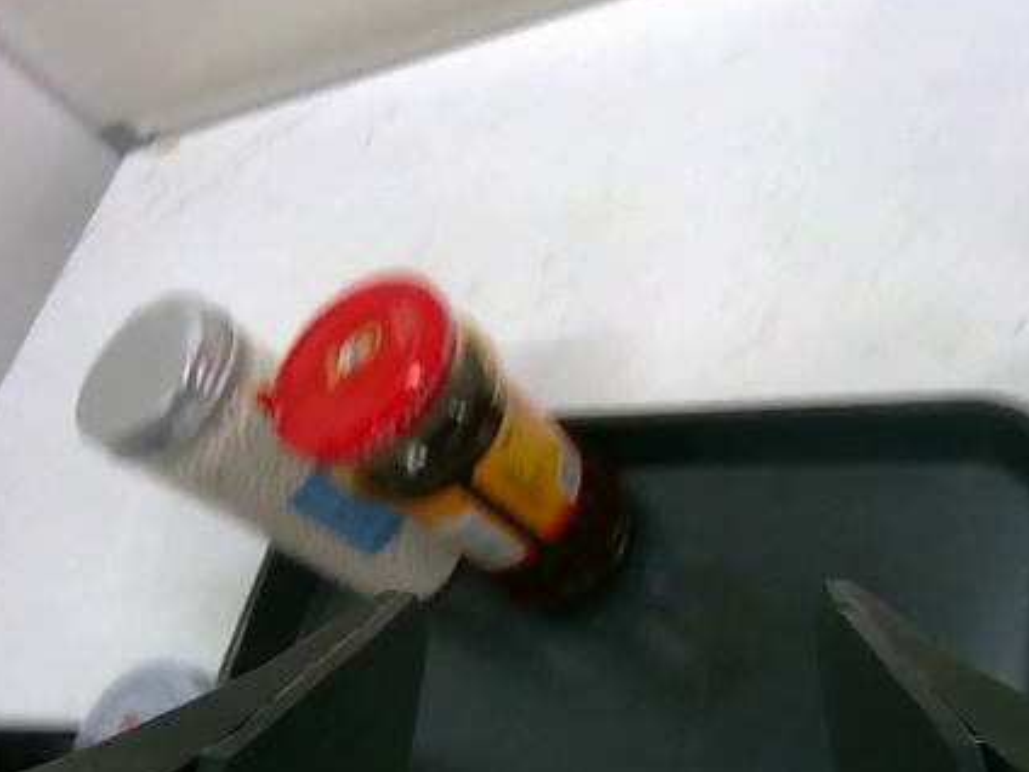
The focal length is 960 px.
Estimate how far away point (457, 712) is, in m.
0.38
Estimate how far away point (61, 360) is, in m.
0.66
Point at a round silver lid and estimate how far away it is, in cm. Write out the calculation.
Position in the image: (156, 379)
Endpoints: (115, 452), (203, 301)
Size in pixels = √((203 − 115)² + (452 − 301)²) = 175 px
Actual size ≈ 5.6 cm
Depth = focal length × actual size / size in pixels = 960 × 5.6 / 175 = 30.7 cm
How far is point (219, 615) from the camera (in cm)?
46.6
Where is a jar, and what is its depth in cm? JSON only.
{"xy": [394, 396], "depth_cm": 27.2}
